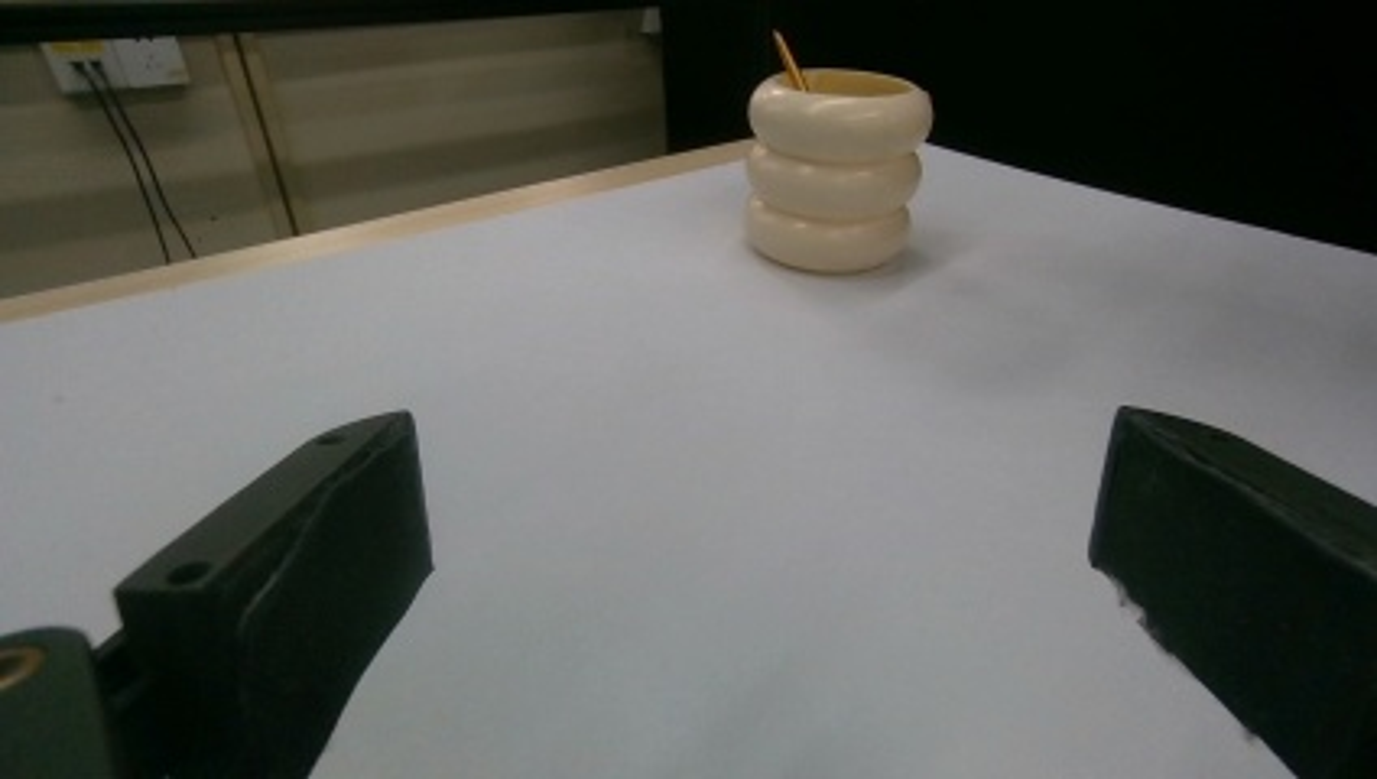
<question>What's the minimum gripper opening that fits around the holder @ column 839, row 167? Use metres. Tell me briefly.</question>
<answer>Looks like 0.097 m.</answer>
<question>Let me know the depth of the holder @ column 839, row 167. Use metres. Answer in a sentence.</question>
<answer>It's about 0.380 m away.</answer>
